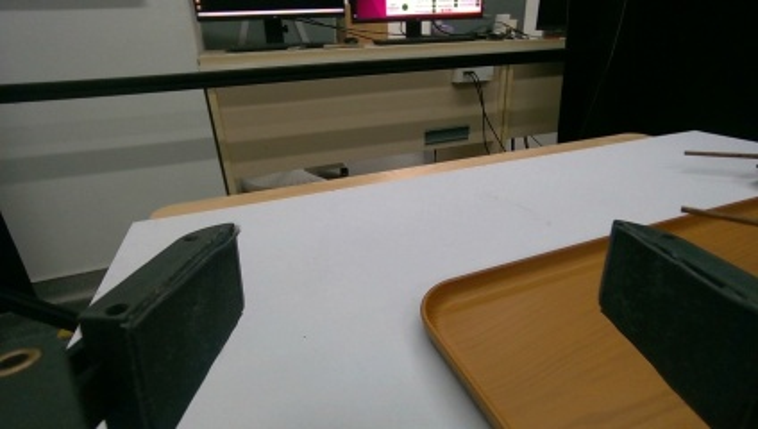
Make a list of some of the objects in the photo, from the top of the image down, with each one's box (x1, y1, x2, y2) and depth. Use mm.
white power outlet: [452, 66, 495, 84]; 1531 mm
brown wooden tray: [422, 216, 758, 429]; 214 mm

